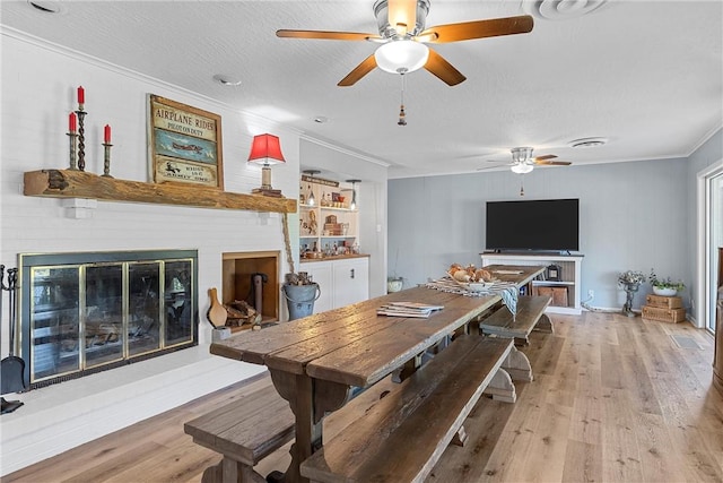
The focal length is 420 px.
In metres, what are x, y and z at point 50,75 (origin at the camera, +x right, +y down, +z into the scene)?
(-1.89, -1.01, 2.57)

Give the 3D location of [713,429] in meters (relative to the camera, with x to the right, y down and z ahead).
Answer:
(2.13, 1.14, 2.56)

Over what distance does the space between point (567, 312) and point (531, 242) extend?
1.17 metres

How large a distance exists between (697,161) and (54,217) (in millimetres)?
6706

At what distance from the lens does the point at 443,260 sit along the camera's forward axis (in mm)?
7711

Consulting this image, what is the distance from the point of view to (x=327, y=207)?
627 centimetres

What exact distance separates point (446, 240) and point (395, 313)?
576 centimetres

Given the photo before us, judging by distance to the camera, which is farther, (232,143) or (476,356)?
(232,143)

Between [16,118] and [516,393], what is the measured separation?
371 centimetres

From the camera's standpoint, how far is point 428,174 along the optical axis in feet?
25.4

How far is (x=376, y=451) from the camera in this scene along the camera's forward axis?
1.49 m

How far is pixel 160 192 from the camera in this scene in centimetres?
293

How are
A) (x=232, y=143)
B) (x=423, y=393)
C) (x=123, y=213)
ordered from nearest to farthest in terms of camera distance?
(x=423, y=393), (x=123, y=213), (x=232, y=143)

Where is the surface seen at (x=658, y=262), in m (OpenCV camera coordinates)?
(4.27, 0.31, 6.11)

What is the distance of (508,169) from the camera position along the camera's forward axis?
6.94 metres

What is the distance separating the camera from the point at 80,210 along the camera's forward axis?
8.59ft

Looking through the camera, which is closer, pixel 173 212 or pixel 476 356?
pixel 476 356

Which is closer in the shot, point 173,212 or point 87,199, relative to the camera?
point 87,199

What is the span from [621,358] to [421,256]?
419 cm

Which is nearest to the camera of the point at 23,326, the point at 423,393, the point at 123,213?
the point at 423,393

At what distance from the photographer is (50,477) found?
2086 mm

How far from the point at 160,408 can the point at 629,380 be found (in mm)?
3559

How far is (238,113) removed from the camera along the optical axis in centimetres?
379
